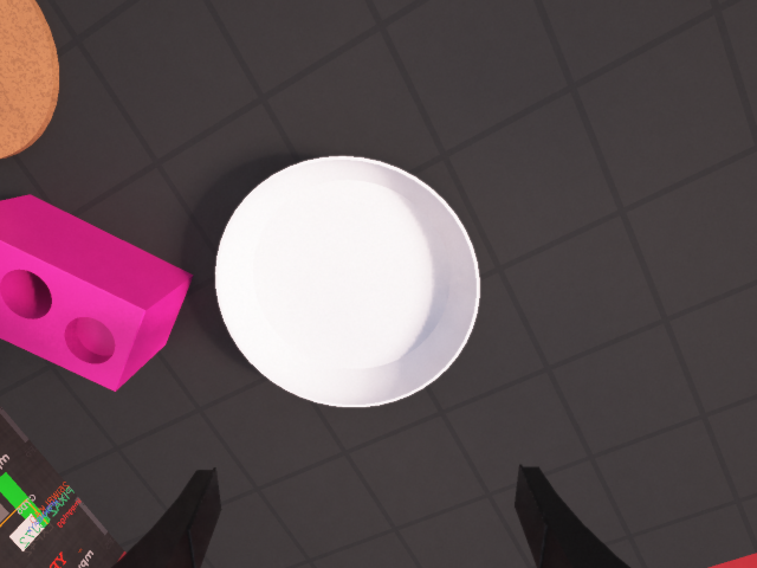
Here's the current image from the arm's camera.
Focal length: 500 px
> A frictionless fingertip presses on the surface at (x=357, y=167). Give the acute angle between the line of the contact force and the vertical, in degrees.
60°
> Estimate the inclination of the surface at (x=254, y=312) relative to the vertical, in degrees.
40°
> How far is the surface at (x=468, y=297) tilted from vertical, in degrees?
27°
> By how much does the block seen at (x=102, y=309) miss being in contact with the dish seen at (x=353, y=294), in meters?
0.02 m
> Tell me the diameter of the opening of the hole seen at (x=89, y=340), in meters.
0.02 m
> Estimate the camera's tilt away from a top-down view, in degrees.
20°
